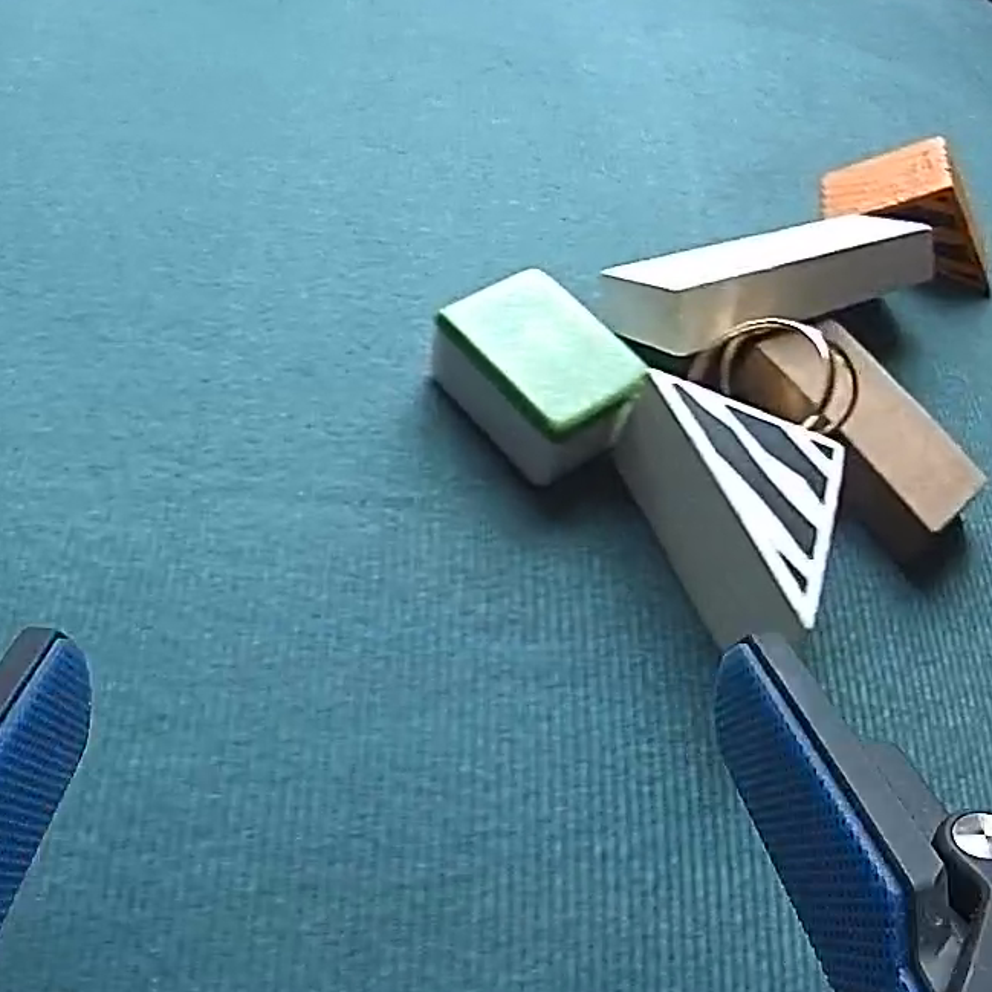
Prompt: So in this shot, is the green-topped block @ [537, 376] right or left of the striped white wedge @ [748, 503]?
Response: left

Prompt: When the green-topped block @ [537, 376] is moved to the tan block @ [908, 453], does it go right or left in the photo?
Response: right

Prompt: In this wrist-camera shot, is the green-topped block @ [537, 376] to the right or the left of the orange wedge @ [916, 208]?
Response: left

Prompt: Please say whether the green-topped block @ [537, 376] is narrow enough for gripper fingers that open to 90 mm. Reply YES or NO.
Response: YES

Prompt: I need the orange wedge @ [916, 208] at the long white bar. Do I move it left or right in the picture?
Response: left

